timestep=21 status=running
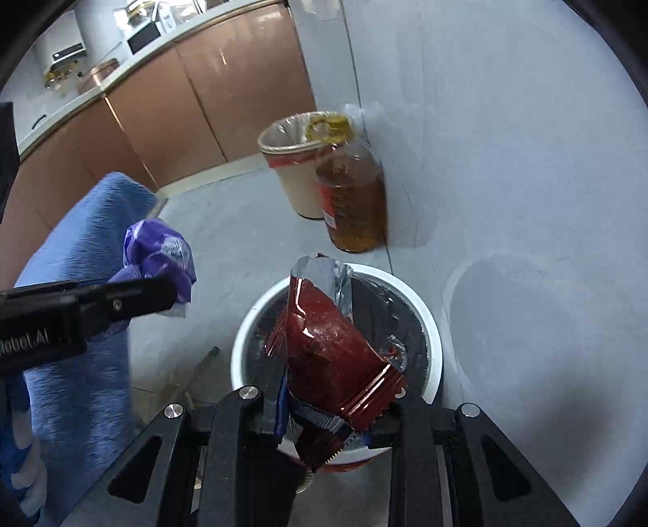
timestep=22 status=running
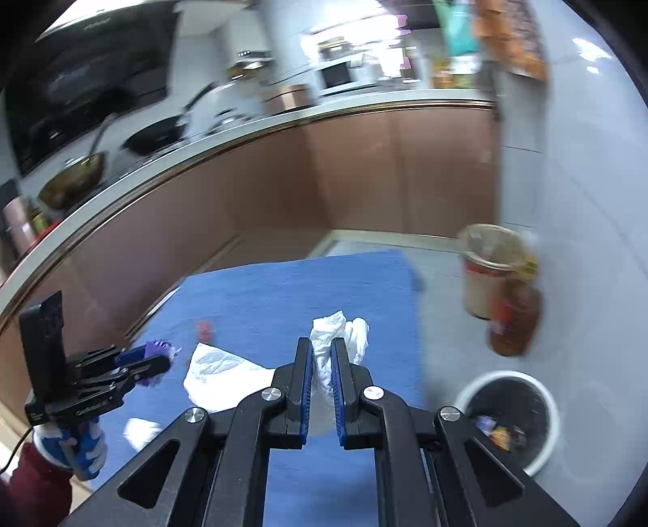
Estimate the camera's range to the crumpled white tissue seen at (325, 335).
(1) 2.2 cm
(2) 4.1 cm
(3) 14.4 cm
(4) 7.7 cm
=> (3)
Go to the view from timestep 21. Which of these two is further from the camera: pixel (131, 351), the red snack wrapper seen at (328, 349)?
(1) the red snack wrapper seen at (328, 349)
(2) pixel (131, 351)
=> (2)
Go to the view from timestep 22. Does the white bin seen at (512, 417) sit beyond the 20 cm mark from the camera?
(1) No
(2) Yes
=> (2)
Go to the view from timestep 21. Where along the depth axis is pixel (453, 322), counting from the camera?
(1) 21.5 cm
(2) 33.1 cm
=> (1)
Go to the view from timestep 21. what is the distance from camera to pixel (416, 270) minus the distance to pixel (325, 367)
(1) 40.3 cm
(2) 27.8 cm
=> (2)
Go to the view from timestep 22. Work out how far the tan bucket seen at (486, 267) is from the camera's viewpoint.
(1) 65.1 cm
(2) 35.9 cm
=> (1)
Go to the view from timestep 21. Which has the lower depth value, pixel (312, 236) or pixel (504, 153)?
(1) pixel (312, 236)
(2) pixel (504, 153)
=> (2)
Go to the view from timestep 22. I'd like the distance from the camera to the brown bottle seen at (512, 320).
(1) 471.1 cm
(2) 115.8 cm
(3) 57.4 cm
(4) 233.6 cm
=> (3)
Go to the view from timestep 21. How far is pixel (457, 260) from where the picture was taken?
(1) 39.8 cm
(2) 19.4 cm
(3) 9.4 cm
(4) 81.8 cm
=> (2)
